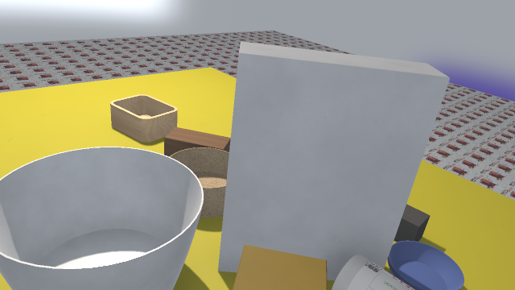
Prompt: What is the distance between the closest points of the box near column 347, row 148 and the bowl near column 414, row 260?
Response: 0.008 metres.

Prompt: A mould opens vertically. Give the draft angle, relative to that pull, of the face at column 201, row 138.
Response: 90 degrees.

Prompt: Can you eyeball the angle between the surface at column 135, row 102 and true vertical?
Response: 0 degrees.

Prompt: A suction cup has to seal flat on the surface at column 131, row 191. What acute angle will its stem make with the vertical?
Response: 77 degrees.

